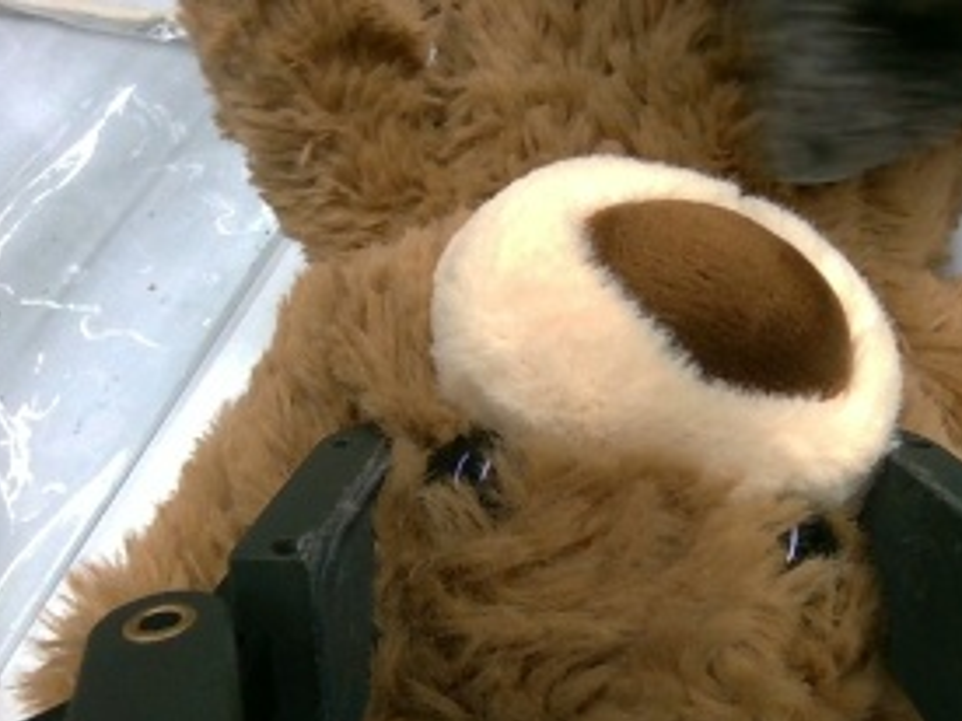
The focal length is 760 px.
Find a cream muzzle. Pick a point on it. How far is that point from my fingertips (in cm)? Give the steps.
Where the fingertips would meet: pixel (621, 463), depth ≈ 11.2 cm
Cream muzzle: pixel (662, 323), depth ≈ 8.3 cm
Forward = object depth − fingertip depth = 8.3 − 11.2 = -2.9 cm
Right of the fingertips ≈ 0.2 cm
Down from the fingertips ≈ -1.7 cm
Straight-line distance = √(forward² + right² + down²) = √((-2.9)² + 0.2² + (-1.7)²) = 3.4 cm
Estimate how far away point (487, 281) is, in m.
0.087
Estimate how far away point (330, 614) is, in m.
0.073
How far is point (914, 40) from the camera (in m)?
0.140
